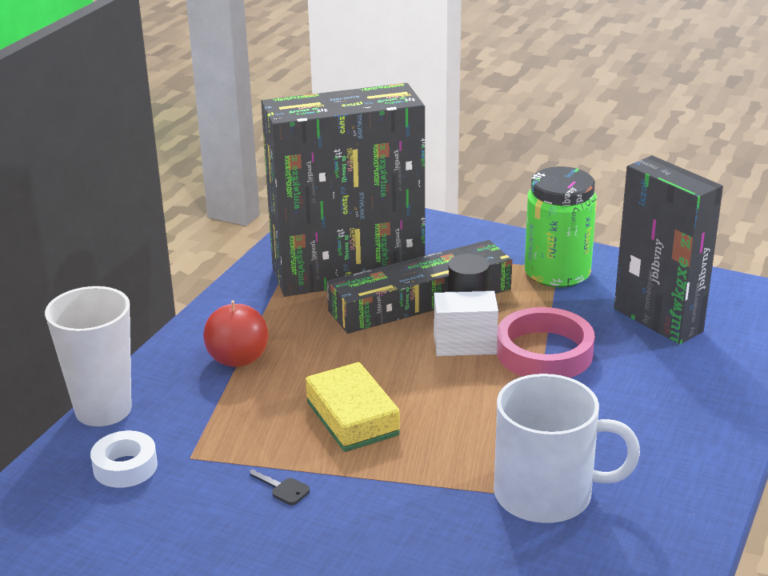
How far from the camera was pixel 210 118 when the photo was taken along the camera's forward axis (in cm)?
322.4

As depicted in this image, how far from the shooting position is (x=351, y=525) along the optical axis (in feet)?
3.598

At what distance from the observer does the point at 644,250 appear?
4.308 feet

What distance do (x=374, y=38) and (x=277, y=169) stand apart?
139.7 centimetres

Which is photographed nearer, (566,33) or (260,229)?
(260,229)

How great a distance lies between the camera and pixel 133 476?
1140mm

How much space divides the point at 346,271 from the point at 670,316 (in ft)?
1.141

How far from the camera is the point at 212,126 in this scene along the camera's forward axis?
3.234 m

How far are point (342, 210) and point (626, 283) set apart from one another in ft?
1.003

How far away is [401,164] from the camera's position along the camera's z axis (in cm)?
136.5

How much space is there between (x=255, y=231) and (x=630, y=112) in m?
1.289

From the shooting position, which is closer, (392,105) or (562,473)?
(562,473)

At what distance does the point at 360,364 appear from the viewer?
1.246 meters

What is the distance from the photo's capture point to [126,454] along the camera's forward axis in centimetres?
118.0

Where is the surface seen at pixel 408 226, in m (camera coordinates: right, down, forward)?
(0.026, -0.067, 1.406)

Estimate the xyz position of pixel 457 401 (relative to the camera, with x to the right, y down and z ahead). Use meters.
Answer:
(0.070, 0.108, 1.243)

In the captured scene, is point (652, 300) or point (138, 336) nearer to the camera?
point (652, 300)
